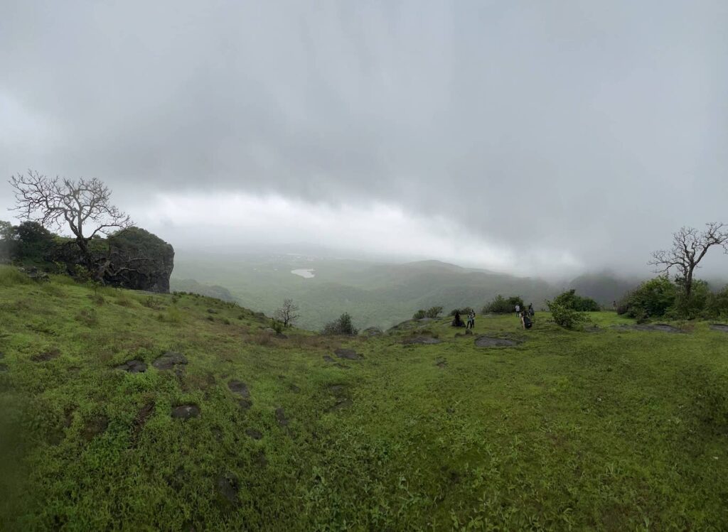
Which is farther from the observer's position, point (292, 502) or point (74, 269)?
point (74, 269)

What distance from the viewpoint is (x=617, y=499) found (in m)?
8.11

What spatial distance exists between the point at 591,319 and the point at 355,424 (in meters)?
34.2

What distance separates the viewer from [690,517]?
7605 millimetres

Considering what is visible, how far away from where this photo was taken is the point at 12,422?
724 cm

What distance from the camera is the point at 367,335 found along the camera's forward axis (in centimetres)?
3234

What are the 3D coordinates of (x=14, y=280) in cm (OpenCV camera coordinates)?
(-1962, 84, 1656)

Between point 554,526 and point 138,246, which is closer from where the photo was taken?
point 554,526

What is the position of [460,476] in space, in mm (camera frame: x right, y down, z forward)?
(3024, 6606, 9258)

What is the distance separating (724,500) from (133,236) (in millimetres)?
73442

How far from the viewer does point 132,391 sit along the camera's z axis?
9.80 meters

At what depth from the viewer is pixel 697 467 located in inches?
352

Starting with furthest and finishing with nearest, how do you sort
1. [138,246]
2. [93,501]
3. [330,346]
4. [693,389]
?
[138,246], [330,346], [693,389], [93,501]

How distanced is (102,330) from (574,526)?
18.8 meters

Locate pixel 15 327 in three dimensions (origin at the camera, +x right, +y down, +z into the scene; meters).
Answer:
(-13.13, 2.33, 11.10)

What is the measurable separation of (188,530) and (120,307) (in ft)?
56.0

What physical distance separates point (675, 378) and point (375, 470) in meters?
14.5

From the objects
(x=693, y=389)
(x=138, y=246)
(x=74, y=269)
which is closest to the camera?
(x=693, y=389)

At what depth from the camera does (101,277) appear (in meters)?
26.1

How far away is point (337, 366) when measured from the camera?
18.2 metres

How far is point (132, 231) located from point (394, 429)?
6200cm

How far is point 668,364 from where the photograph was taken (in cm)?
1487

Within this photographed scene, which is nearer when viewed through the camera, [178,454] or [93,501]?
[93,501]
